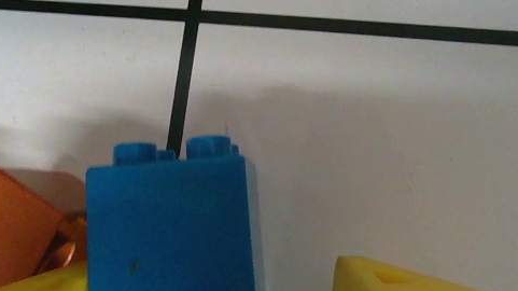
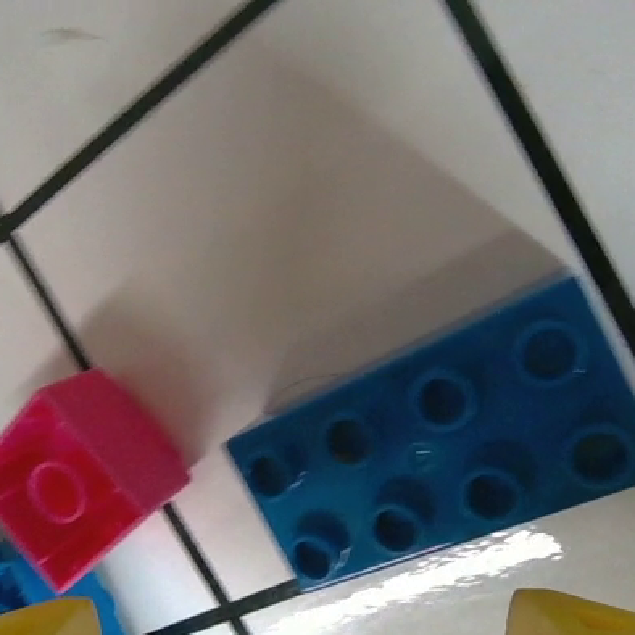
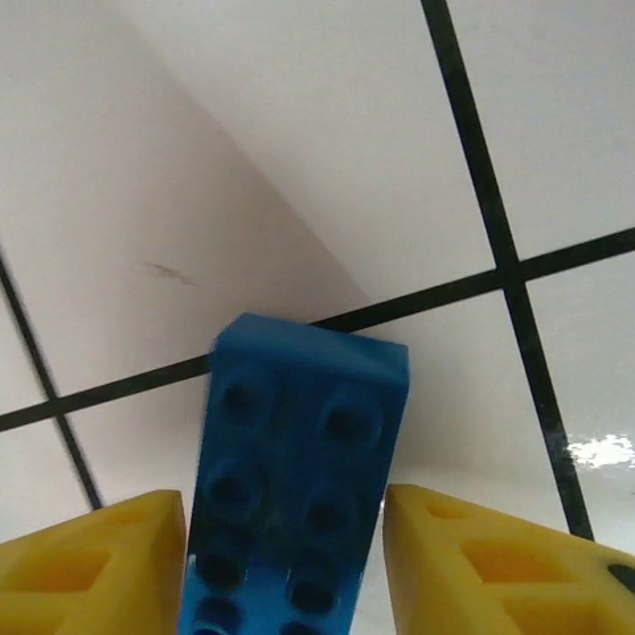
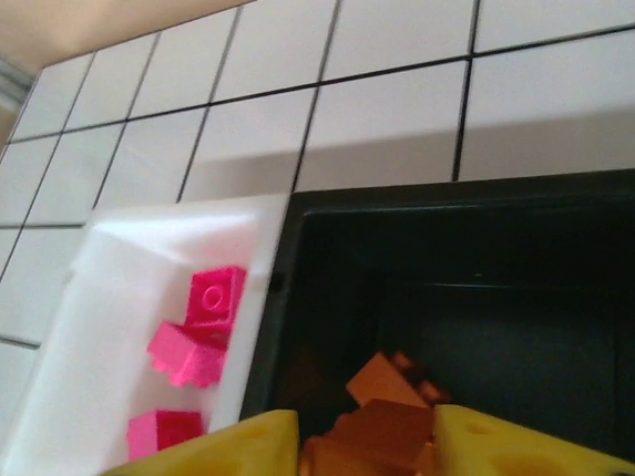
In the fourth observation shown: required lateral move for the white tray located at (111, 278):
left
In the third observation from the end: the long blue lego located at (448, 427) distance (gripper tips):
3.8 cm
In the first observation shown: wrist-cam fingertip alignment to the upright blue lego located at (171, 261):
left 0.9 cm / up 1.5 cm
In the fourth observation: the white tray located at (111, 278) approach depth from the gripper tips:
12.3 cm
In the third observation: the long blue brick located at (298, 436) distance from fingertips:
2.2 cm
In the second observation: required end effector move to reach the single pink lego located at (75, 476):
left 4.3 cm / up 0.4 cm / forward 3.4 cm
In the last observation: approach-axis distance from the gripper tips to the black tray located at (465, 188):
6.0 cm
